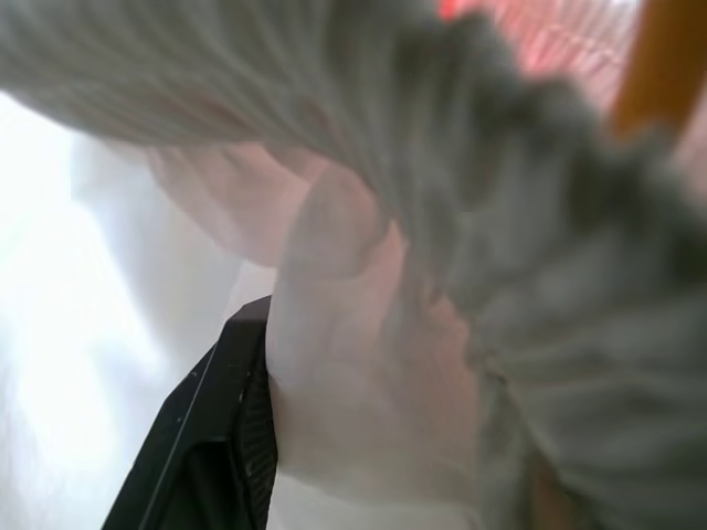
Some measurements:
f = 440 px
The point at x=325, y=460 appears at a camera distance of 8 cm.
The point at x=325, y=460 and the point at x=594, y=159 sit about 8 cm from each other.
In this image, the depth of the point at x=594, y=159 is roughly 9 cm.
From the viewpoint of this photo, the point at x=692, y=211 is 8 cm away.
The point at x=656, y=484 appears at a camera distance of 7 cm.
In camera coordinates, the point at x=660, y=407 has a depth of 7 cm.
